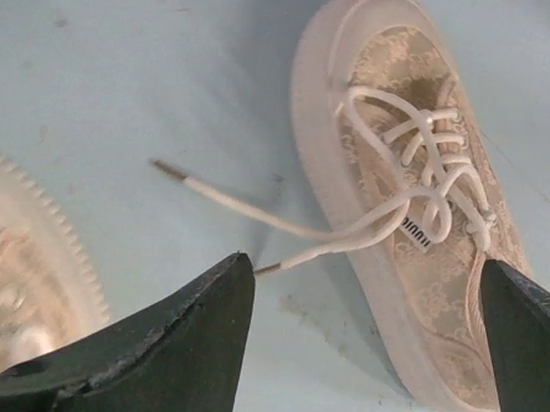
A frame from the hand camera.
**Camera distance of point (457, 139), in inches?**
10.9 inches.

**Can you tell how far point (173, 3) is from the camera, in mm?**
309 millimetres.

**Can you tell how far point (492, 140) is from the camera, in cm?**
34.5 centimetres.

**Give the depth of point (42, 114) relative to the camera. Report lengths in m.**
0.288 metres.

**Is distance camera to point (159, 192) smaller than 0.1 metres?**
No.

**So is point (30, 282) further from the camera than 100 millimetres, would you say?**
Yes.

